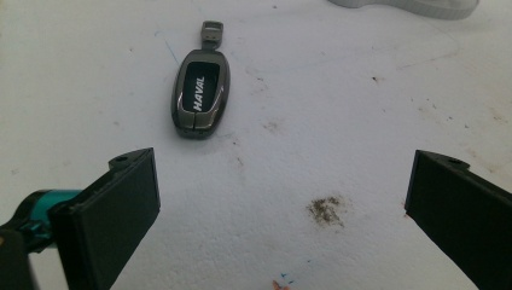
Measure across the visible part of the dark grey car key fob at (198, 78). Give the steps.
Physical span: about 3.8 cm
Endpoints: (178, 75), (228, 83)
Span in the image = sqrt((228 - 178)^2 + (83 - 75)^2) = 51 px
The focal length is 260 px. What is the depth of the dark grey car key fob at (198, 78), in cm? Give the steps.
Distance = focal length * physical span / span in the image = 260 * 3.8 / 51 = 19.4 cm
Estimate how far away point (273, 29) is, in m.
0.29
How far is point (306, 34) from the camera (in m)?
0.29
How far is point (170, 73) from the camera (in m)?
0.23
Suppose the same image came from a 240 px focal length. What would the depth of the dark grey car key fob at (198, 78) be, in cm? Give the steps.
Distance = focal length * physical span / span in the image = 240 * 3.8 / 51 = 17.9 cm
